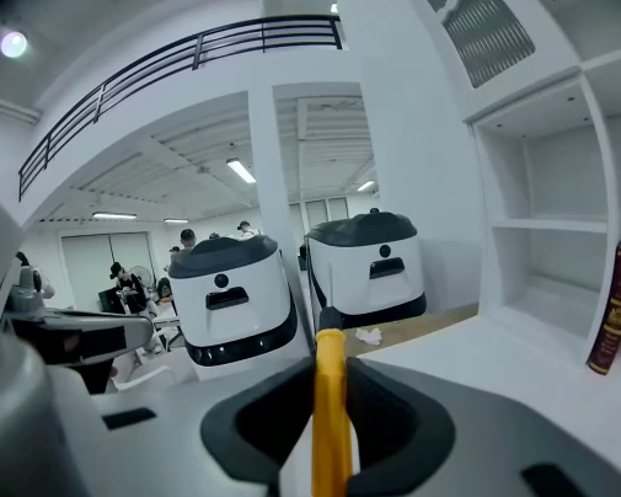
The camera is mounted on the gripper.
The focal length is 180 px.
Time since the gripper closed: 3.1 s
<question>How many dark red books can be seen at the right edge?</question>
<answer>There is one.</answer>
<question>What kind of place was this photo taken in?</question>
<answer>It was taken indoors, in a large white room with ceiling lights and people working in the background.</answer>
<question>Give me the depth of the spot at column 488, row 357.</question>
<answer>23.2cm</answer>
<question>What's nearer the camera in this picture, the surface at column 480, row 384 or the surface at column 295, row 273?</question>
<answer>the surface at column 480, row 384</answer>
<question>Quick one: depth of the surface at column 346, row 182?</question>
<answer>425.1cm</answer>
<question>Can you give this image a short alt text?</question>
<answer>A robot gripper holds a yellow object with a dark tip in front of white shelves and tall mirror-like panels.</answer>
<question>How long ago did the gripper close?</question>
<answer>3.1 seconds ago</answer>
